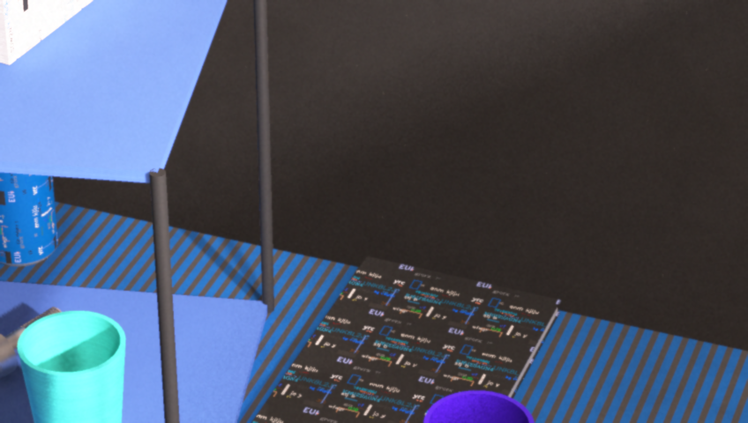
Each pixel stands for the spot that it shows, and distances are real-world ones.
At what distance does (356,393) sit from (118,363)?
192 millimetres

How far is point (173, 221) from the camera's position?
2112mm

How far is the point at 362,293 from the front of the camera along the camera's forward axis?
1610 millimetres

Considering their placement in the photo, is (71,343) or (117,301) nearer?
(71,343)

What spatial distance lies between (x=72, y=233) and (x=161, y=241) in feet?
1.657

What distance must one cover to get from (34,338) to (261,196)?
21.3cm

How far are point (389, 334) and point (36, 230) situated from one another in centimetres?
27.3

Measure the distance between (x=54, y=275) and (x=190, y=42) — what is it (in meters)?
0.400

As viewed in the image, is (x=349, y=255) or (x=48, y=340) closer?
(x=48, y=340)

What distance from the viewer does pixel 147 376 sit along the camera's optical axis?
153.7cm

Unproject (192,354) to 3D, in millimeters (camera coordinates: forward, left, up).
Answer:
(1558, 124, -98)

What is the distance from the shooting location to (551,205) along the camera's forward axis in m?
1.952

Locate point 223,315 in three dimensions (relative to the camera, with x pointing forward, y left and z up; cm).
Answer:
(159.6, 10.6, -7.3)

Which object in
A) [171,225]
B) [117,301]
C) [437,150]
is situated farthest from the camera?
[171,225]

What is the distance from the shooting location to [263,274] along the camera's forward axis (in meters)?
1.592

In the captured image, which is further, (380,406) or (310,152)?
(310,152)

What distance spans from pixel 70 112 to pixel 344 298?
1.369ft

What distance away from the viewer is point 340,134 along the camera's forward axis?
1.991m

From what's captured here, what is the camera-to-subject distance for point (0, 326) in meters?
1.584

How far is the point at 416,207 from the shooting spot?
2.004 metres

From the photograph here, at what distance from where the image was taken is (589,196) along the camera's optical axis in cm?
193.4

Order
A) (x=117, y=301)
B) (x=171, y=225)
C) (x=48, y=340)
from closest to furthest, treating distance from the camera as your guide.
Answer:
1. (x=48, y=340)
2. (x=117, y=301)
3. (x=171, y=225)

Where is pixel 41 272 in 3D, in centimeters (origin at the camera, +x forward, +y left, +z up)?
(165.0, 24.2, -4.4)
